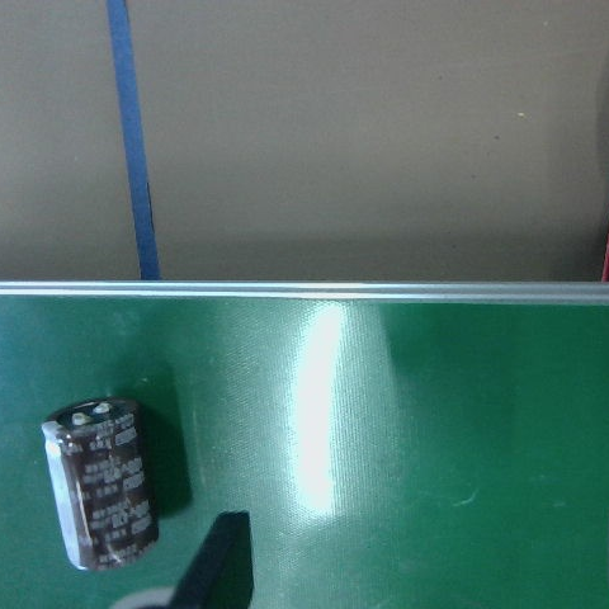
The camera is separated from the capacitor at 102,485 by 19.2 cm.
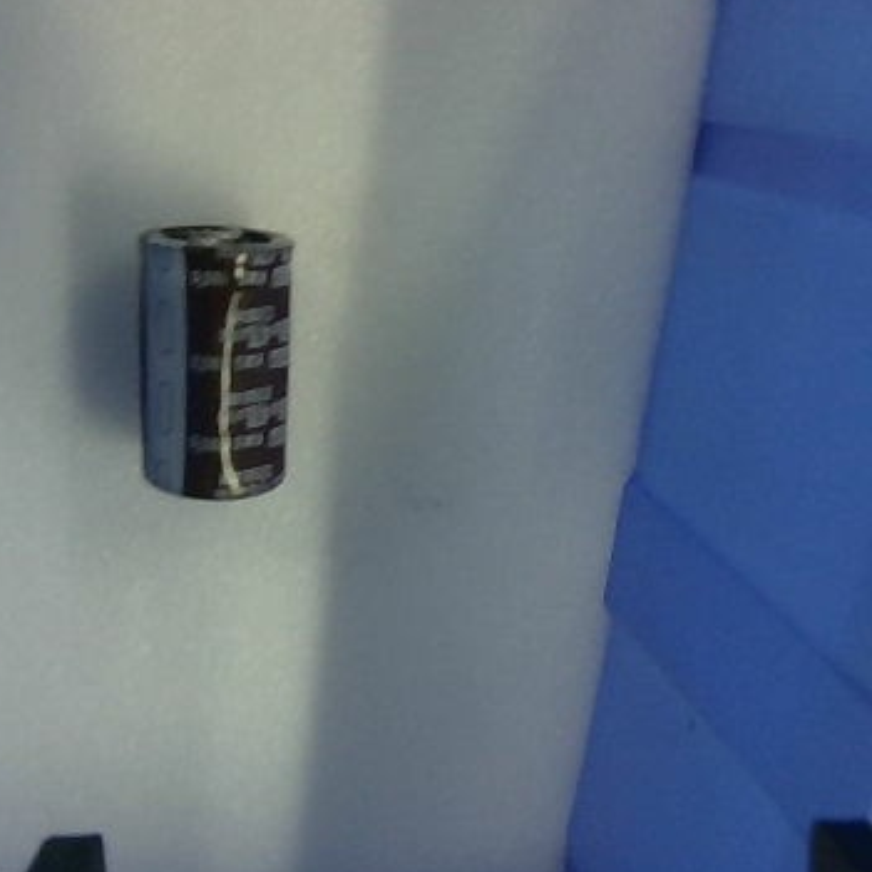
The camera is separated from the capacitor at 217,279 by 22.4 cm.
